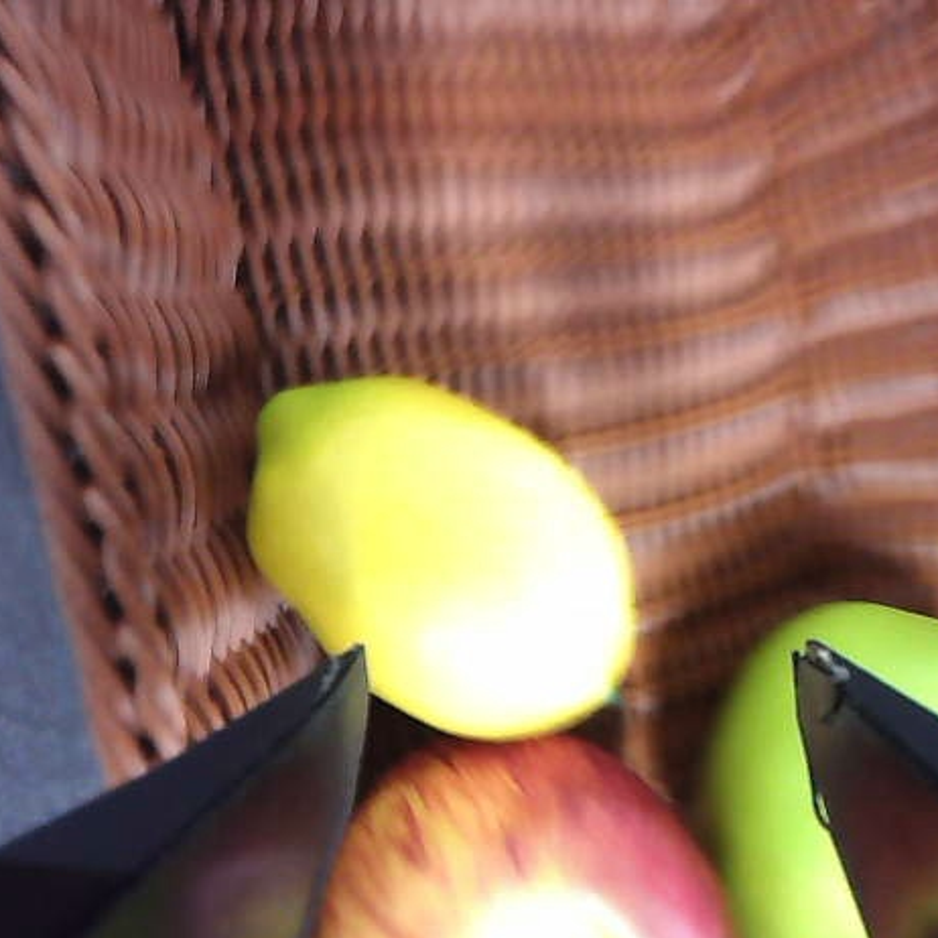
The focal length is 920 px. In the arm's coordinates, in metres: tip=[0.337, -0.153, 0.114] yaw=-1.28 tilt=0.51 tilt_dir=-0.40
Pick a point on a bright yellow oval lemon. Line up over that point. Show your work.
Bright yellow oval lemon: at (439, 559)
Spot straight below the gripper: (516, 664)
Offset right in the image: about -0.013 m
Offset up in the image: about 0.019 m
Image right, in the arm's axes = (cos(yaw), sin(yaw)) = (cos(-1.28), sin(-1.28)) = (0.287, -0.958)
Image up, in the arm's axes = (-sin(yaw), cos(yaw)) = (0.958, 0.287)
Move = offset right * image right + offset up * image up = -0.013 * (0.287, -0.958) + 0.019 * (0.958, 0.287) = (0.014, 0.018) m
Goal = tip + move = (0.337, -0.153) + (0.014, 0.018) = (0.351, -0.135) m
Distance to move = sqrt(0.014^2 + 0.018^2) = 0.023 m
Lined up to begin with (within 0.02 m)? 0.023 >= 0.02, so no
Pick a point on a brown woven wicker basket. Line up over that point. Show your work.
Brown woven wicker basket: at (593, 264)
Spot straight below the gripper: (516, 664)
Offset right in the image: about 0.033 m
Offset up in the image: about 0.086 m
Image right, in the arm's axes = (cos(yaw), sin(yaw)) = (cos(-1.28), sin(-1.28)) = (0.287, -0.958)
Image up, in the arm's axes = (-sin(yaw), cos(yaw)) = (0.958, 0.287)
Move = offset right * image right + offset up * image up = 0.033 * (0.287, -0.958) + 0.086 * (0.958, 0.287) = (0.092, -0.007) m
Goal = tip + move = (0.337, -0.153) + (0.092, -0.007) = (0.429, -0.160) m
Distance to move = sqrt(0.092^2 + (-0.007)^2) = 0.092 m
Lined up to begin with (within 0.02 m)? 0.092 >= 0.02, so no
